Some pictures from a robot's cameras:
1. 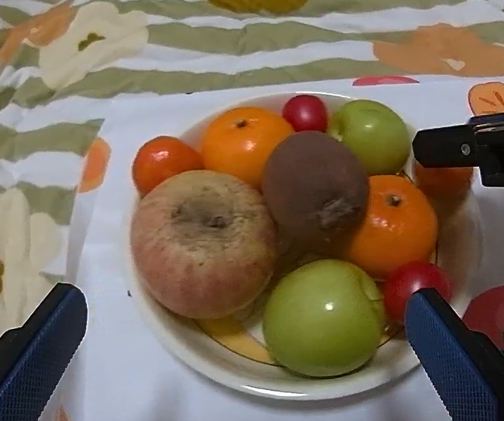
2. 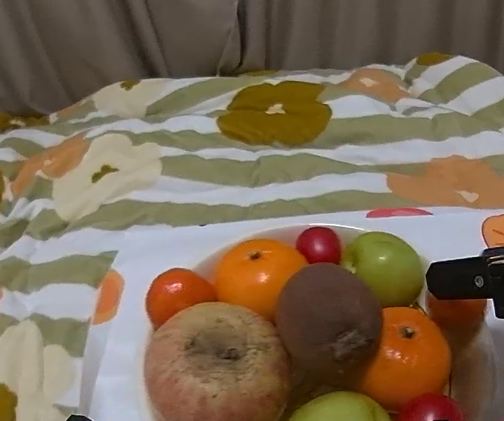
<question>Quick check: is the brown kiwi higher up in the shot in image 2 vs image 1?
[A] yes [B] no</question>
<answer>B</answer>
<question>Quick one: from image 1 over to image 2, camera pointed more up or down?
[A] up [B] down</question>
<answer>A</answer>
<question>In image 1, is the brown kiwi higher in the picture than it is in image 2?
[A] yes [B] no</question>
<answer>A</answer>
